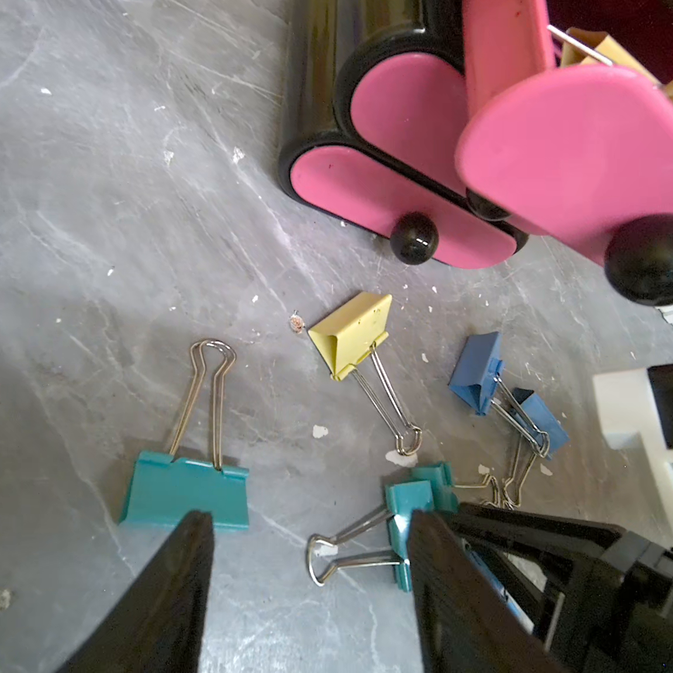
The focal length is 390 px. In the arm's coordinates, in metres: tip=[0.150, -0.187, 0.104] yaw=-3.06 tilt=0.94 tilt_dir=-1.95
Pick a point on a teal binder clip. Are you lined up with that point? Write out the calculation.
Teal binder clip: at (175, 486)
Where the gripper would land if lowered vertically: (195, 502)
Gap right in the image: about -0.009 m
Gap up in the image: about 0.006 m
Image right, in the arm's axes = (cos(yaw), sin(yaw)) = (cos(-3.06), sin(-3.06)) = (-0.997, -0.082)
Image up, in the arm's axes = (-sin(yaw), cos(yaw)) = (0.082, -0.997)
Move = gap right * image right + gap up * image up = -0.009 * (-0.997, -0.082) + 0.006 * (0.082, -0.997) = (0.009, -0.005) m
New position = tip + move = (0.150, -0.187) + (0.009, -0.005) = (0.159, -0.192) m
Distance to move = sqrt(0.009^2 + (-0.005)^2) = 0.010 m
Lined up (within 0.02 m)? 0.010 < 0.02, so yes
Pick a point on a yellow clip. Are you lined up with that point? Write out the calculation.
Yellow clip: at (350, 332)
Where the gripper would land if lowered vertically: (195, 502)
Gap right in the image: about 0.085 m
Gap up in the image: about 0.082 m
Image right, in the arm's axes = (cos(yaw), sin(yaw)) = (cos(-3.06), sin(-3.06)) = (-0.997, -0.082)
Image up, in the arm's axes = (-sin(yaw), cos(yaw)) = (0.082, -0.997)
Move = gap right * image right + gap up * image up = 0.085 * (-0.997, -0.082) + 0.082 * (0.082, -0.997) = (-0.078, -0.089) m
New position = tip + move = (0.150, -0.187) + (-0.078, -0.089) = (0.072, -0.276) m
Distance to move = sqrt((-0.078)^2 + (-0.089)^2) = 0.118 m
Lined up (within 0.02 m)? 0.118 >= 0.02, so no
